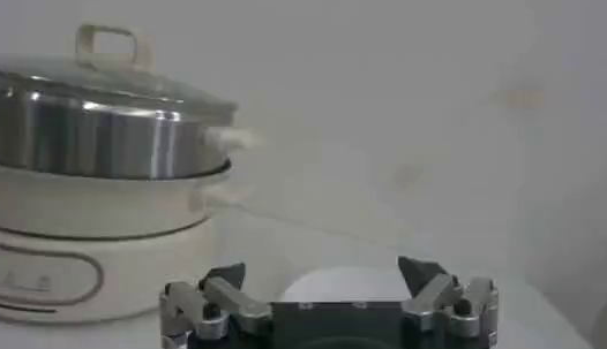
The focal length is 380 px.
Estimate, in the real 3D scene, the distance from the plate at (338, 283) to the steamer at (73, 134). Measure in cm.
approx. 35.1 cm
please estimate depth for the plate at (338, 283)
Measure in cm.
approx. 49.7 cm
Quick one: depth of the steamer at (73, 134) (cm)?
approx. 30.0 cm
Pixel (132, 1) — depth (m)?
approx. 0.735 m
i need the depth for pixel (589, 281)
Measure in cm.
approx. 66.6 cm
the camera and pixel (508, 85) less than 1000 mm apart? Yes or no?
yes
